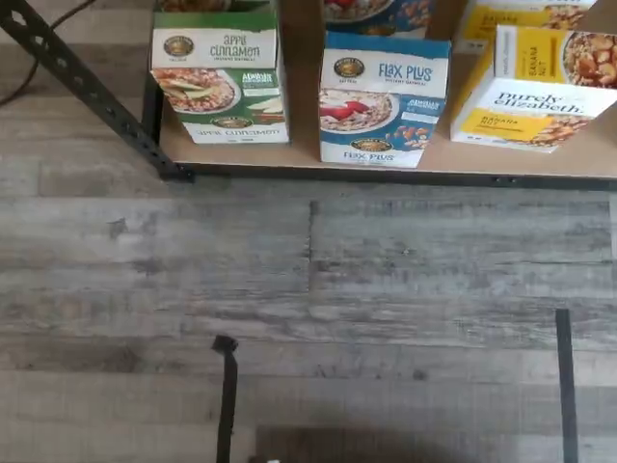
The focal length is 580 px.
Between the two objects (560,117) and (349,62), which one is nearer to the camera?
(349,62)

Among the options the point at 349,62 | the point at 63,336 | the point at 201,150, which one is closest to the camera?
the point at 349,62

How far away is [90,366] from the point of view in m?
0.816

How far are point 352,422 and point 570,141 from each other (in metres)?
0.471

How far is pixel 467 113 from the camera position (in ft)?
2.218

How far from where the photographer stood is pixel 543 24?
2.263 ft

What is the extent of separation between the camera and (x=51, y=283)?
0.835m

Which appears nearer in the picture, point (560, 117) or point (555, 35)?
point (555, 35)

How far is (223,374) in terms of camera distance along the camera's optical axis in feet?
2.651

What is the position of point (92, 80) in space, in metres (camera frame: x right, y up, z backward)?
(-0.210, 0.151, -0.547)

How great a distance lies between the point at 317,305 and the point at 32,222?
0.432 metres

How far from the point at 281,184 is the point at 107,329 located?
31.9 cm

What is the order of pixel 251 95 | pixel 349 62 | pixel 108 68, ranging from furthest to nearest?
pixel 108 68
pixel 251 95
pixel 349 62

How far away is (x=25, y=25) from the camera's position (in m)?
0.445

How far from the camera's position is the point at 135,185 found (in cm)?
85.0

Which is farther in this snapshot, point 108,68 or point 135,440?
point 108,68

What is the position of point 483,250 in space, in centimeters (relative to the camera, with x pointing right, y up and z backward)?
(23.4, -1.1, -81.8)

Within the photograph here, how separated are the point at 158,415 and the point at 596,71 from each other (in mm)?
676

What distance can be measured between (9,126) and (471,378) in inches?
30.07

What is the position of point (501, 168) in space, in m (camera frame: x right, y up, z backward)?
(0.241, 0.096, -0.759)

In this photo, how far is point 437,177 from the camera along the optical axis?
31.01 inches

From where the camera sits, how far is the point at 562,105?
1.996ft

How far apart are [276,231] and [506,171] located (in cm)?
32.3
